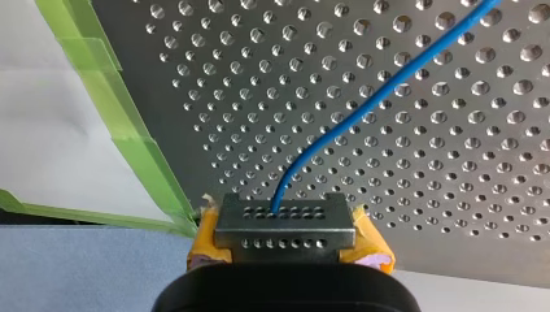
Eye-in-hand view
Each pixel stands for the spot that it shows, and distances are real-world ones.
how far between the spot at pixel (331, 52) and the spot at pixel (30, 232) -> It's about 0.492 m.
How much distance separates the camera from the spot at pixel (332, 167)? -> About 0.293 m.
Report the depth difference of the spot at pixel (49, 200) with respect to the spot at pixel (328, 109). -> The spot at pixel (49, 200) is farther by 0.228 m.
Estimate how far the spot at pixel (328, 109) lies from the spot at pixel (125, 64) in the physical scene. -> approx 0.146 m
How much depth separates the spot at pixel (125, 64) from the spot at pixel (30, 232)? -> Looks like 0.247 m.
